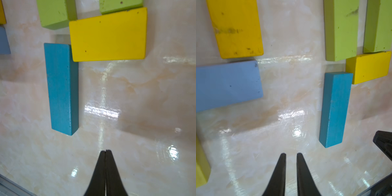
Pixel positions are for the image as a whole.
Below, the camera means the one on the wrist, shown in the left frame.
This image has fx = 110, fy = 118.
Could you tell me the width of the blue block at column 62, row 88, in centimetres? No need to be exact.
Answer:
It's about 3cm across.
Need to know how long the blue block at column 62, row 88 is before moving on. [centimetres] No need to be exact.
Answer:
Probably 9cm.
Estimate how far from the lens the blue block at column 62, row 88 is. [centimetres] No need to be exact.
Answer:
I'd say 11cm.
